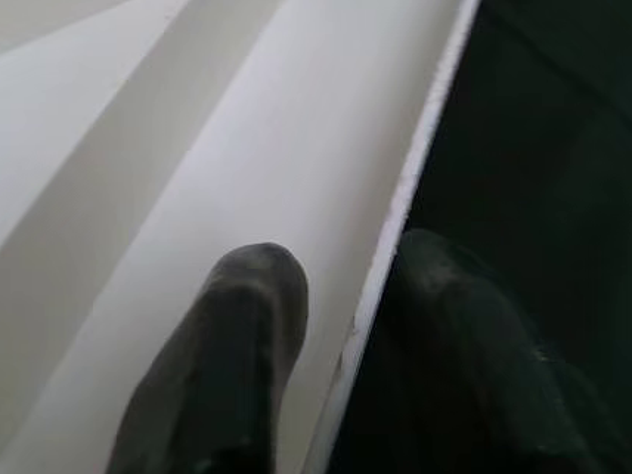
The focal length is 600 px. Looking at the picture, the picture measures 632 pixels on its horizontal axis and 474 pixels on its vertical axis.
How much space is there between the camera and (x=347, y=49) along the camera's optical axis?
0.197 metres

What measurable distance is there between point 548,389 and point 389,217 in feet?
0.140

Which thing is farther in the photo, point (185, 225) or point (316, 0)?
point (316, 0)

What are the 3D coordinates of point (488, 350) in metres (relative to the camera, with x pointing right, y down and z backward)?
(0.018, 0.012, -0.065)

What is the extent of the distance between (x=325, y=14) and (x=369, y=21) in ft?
0.054

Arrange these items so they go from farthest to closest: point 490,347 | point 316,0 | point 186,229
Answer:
1. point 316,0
2. point 186,229
3. point 490,347

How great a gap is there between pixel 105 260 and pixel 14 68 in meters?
0.107

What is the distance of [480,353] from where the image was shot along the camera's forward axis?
65 millimetres

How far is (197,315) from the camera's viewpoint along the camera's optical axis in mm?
72

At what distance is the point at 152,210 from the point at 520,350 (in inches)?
4.74

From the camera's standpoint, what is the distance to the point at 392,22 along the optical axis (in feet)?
0.660

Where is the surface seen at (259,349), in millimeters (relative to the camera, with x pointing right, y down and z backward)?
(-6, 12, -66)

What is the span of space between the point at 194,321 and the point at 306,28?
157 mm

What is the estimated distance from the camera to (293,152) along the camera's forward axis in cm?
17.3

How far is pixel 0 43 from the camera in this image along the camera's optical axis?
214 mm

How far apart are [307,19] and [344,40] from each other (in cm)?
1.8

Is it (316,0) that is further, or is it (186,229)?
(316,0)

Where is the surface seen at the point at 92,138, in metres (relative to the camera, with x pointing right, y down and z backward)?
(-0.056, -0.025, -0.146)

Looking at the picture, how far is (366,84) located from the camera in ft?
0.609

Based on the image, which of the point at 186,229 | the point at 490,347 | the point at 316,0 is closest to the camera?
the point at 490,347

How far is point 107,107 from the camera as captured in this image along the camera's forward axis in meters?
0.151

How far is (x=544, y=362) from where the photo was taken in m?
0.064
